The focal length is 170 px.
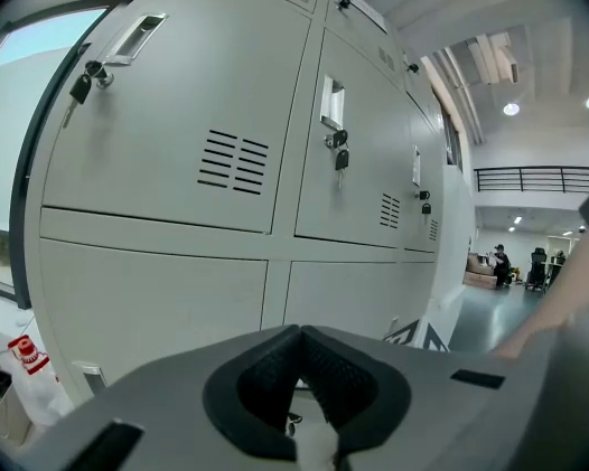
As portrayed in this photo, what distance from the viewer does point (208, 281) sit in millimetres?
160

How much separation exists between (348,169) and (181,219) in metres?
0.228

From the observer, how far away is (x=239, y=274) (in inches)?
6.90

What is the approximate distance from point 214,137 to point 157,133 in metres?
0.058

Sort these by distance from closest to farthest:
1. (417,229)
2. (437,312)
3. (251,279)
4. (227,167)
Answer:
1. (227,167)
2. (251,279)
3. (417,229)
4. (437,312)

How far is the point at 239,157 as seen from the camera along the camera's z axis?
0.165 m

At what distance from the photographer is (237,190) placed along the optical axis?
0.168 metres

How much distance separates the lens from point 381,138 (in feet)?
0.913

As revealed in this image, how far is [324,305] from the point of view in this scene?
0.782 feet

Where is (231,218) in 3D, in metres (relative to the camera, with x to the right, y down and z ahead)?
(-0.065, -0.017, 0.168)

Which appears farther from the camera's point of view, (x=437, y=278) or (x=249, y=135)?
(x=437, y=278)

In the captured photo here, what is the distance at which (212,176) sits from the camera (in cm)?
15.5

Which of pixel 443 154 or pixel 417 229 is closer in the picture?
pixel 417 229

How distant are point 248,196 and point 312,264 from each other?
0.390ft

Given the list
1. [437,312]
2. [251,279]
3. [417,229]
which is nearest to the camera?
[251,279]

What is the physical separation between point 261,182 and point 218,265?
3.89 inches

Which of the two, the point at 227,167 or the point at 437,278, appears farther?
the point at 437,278

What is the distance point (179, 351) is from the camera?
0.478ft

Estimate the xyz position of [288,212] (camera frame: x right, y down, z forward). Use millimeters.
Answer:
(-7, -28, 198)

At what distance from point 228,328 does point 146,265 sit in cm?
11.0

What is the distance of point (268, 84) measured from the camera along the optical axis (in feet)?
0.556

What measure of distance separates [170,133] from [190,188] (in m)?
0.060

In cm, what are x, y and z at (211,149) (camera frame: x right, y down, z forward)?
(-8.4, -8.7, 15.1)
